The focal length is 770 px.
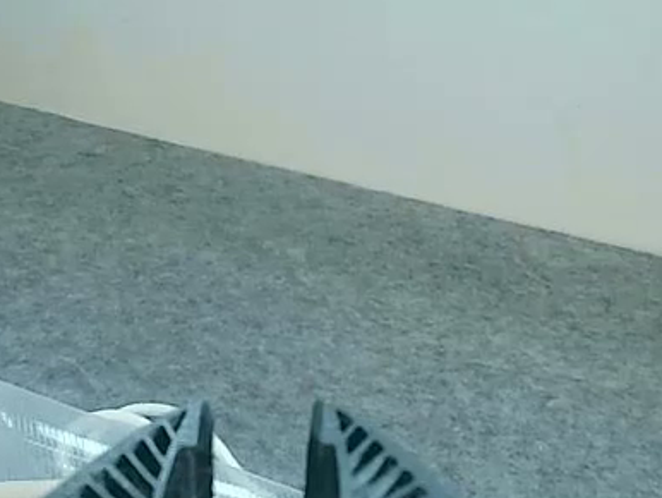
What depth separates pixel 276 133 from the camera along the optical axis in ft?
1.665

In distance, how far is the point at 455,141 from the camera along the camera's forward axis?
18.84 inches

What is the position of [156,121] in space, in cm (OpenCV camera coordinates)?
(-12.0, -8.8, 52.8)

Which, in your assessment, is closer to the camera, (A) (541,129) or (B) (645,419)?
(B) (645,419)

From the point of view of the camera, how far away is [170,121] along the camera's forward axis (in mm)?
525

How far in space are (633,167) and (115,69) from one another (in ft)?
1.083

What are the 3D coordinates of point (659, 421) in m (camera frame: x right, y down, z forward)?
(0.144, 0.076, 0.351)

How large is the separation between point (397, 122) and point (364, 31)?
5.8 cm

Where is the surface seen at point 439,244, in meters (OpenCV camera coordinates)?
(0.063, -0.002, 0.457)

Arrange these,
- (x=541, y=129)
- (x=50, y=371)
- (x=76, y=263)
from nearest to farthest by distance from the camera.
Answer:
1. (x=50, y=371)
2. (x=76, y=263)
3. (x=541, y=129)

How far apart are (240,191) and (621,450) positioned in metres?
0.263

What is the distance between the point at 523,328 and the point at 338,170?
0.565ft

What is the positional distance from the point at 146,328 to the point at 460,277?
17.4cm

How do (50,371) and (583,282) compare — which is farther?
(583,282)

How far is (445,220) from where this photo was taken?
48.3 cm

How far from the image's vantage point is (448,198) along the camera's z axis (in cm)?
49.8

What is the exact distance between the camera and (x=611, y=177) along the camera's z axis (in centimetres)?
46.5

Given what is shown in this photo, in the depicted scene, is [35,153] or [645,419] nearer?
[645,419]

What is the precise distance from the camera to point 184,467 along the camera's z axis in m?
0.113

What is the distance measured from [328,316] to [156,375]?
0.093m

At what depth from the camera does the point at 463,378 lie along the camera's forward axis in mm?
359

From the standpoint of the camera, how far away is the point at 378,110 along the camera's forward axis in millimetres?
482

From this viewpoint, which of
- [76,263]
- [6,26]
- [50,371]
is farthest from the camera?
[6,26]
